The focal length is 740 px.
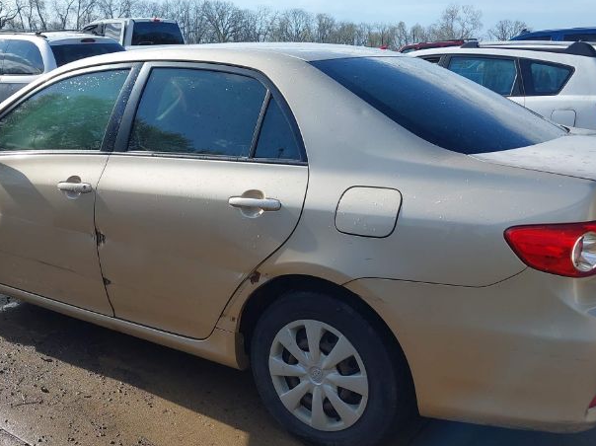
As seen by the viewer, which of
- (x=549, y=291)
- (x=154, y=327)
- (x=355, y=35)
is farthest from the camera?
(x=355, y=35)

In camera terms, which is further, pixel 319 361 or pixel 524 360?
pixel 319 361

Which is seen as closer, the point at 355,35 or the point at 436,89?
the point at 436,89

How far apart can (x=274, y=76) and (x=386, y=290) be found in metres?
1.11

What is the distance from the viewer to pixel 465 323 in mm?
2606

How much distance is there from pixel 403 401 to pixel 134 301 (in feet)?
4.69

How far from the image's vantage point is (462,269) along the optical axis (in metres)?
2.59

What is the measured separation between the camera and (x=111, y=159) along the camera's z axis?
144 inches

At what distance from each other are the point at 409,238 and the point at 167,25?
47.2 feet

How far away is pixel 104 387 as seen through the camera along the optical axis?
148 inches

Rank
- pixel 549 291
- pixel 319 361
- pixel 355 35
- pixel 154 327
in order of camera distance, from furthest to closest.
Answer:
pixel 355 35, pixel 154 327, pixel 319 361, pixel 549 291

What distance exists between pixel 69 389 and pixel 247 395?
91 cm

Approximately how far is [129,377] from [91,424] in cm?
51

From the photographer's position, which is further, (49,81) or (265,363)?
(49,81)

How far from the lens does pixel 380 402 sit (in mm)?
2874

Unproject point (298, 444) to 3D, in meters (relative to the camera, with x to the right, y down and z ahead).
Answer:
(0.00, 0.97, 3.21)

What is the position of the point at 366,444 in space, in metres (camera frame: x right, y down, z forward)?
(0.28, 0.90, 2.97)

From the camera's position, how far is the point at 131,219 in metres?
3.45

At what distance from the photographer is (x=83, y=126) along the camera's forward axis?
3.88 metres

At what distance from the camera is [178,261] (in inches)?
131

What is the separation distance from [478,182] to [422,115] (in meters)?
0.51

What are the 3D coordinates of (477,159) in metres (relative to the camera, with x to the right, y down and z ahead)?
(0.67, -0.24, 2.80)

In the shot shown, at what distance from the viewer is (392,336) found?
2842mm
